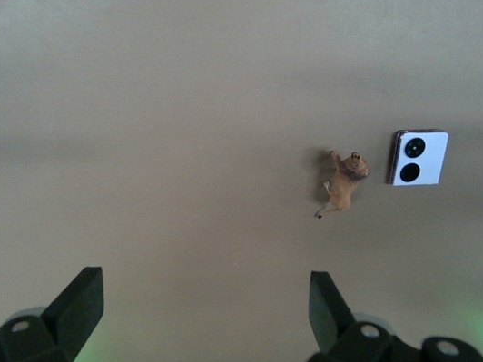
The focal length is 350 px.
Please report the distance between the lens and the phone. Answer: 51.4cm
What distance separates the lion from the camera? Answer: 48.6cm
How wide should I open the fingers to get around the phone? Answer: 8.0cm
